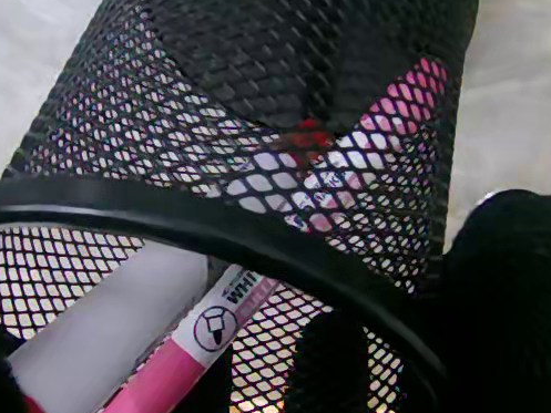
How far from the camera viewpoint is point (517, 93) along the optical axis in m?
0.163

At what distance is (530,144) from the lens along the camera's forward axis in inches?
6.89

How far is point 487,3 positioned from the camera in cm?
14.6

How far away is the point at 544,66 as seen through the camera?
6.10 inches

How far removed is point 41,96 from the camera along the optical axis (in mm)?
206

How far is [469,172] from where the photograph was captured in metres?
0.189

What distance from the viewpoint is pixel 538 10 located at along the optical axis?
144mm

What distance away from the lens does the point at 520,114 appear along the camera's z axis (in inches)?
6.59

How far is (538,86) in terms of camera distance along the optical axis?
0.159 m
